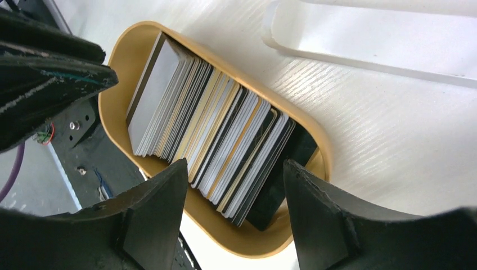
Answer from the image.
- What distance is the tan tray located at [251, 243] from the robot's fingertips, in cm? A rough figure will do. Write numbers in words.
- Six centimetres.
